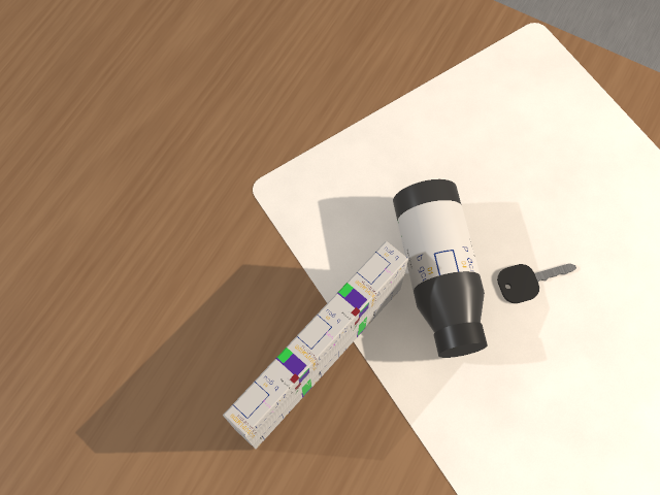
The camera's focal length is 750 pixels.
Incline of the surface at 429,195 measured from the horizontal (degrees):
5 degrees
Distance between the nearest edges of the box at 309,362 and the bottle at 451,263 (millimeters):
5 mm
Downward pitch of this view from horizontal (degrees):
68 degrees
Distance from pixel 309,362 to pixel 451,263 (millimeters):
106 mm
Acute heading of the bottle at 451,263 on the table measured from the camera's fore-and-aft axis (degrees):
9 degrees
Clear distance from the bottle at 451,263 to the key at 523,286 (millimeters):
21 mm
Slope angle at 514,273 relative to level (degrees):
0 degrees
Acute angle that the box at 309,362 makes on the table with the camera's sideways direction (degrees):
48 degrees
